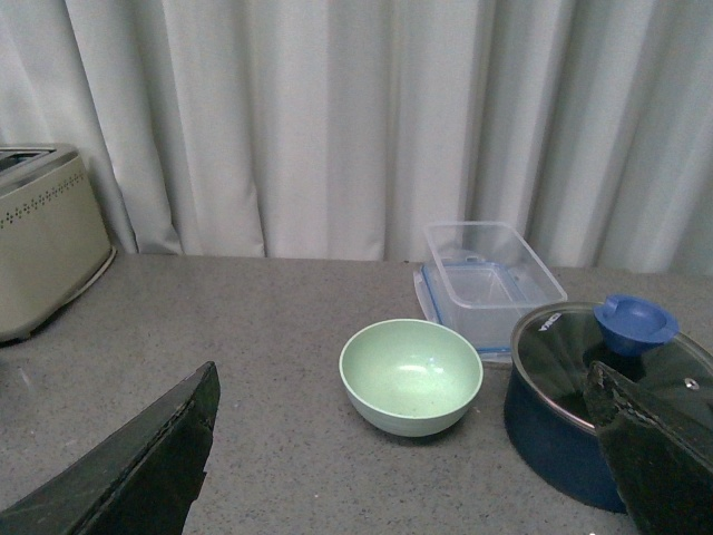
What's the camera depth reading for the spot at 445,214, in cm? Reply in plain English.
66.6 cm, roughly.
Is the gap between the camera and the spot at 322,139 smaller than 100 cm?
Yes
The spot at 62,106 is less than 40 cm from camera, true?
No
